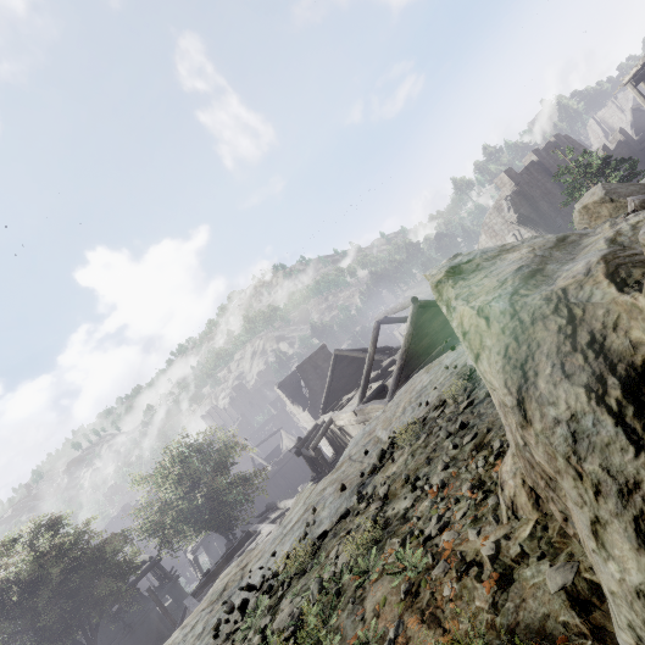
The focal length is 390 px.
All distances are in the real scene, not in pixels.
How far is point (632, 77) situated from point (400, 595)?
36.9 meters

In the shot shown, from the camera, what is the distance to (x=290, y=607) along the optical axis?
3.47 meters

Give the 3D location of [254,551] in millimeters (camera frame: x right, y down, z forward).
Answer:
(-1072, 3646, 6449)

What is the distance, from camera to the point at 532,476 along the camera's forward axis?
1.81 metres

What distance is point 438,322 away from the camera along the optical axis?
64.4ft

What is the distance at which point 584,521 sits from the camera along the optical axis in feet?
3.87

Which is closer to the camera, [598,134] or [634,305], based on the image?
[634,305]

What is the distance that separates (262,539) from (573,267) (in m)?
22.6

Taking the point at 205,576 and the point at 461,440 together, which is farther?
the point at 205,576

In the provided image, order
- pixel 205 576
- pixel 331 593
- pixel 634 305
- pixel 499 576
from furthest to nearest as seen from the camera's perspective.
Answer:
pixel 205 576, pixel 331 593, pixel 499 576, pixel 634 305

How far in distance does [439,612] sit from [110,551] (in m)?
29.7

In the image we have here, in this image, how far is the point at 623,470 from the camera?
3.51 ft

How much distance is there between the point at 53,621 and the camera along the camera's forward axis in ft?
76.6

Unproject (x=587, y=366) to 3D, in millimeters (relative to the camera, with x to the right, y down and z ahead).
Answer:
(820, 134, 1185)

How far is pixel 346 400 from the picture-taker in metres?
27.0

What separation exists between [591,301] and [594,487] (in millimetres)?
559

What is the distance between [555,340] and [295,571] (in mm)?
3950

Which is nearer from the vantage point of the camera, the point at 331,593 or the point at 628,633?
the point at 628,633

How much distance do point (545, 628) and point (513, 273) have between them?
4.86 feet

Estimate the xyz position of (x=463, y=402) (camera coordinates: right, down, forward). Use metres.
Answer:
(1.53, 0.86, 4.20)

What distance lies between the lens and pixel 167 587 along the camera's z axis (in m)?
33.4

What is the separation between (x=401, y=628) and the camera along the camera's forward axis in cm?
225

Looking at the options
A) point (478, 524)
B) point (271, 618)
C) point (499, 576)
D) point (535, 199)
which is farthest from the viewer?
point (535, 199)
